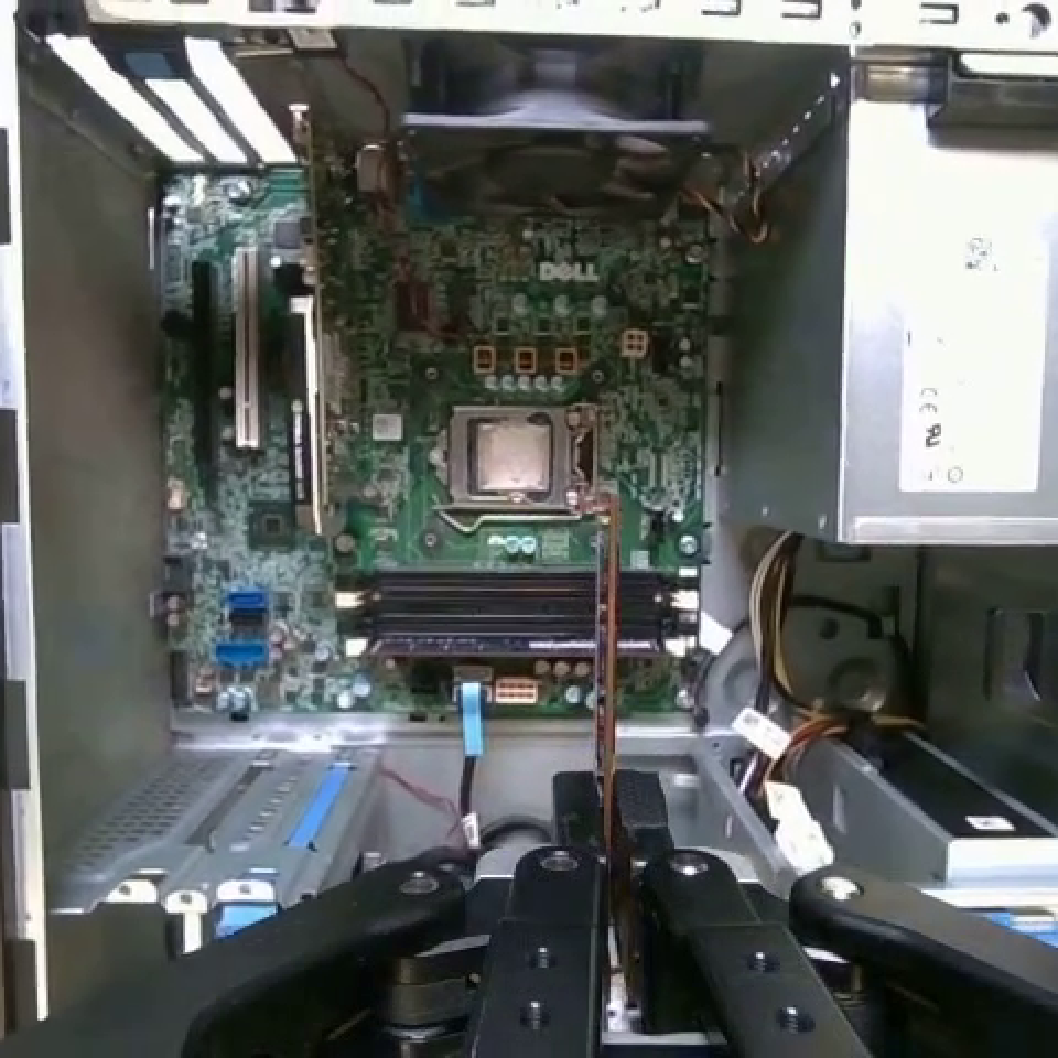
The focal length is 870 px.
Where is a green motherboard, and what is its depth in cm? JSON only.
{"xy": [404, 386], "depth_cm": 39.4}
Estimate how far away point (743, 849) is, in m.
0.324
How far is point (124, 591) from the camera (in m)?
0.354
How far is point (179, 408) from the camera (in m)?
0.390
